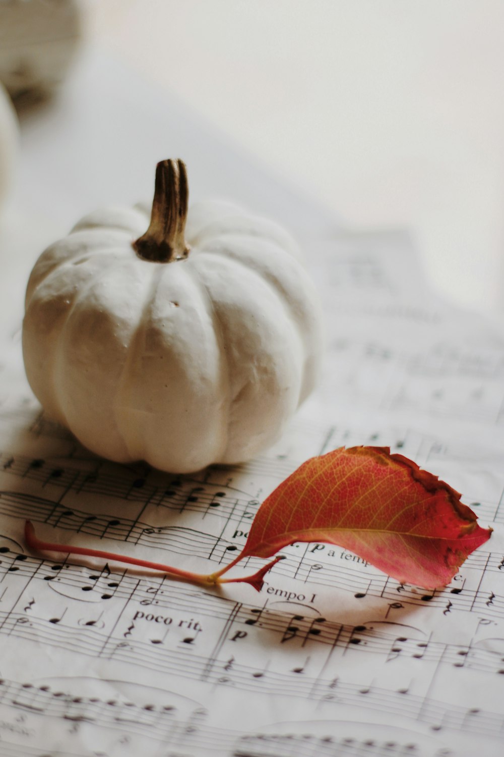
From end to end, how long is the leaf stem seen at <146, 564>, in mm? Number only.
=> 54
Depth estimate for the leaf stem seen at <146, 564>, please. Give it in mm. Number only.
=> 253
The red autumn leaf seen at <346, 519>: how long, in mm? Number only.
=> 96
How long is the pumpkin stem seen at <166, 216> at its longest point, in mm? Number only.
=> 25
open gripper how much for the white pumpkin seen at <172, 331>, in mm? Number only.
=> 72
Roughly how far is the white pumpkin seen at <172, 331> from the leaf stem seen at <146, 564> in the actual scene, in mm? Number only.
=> 53
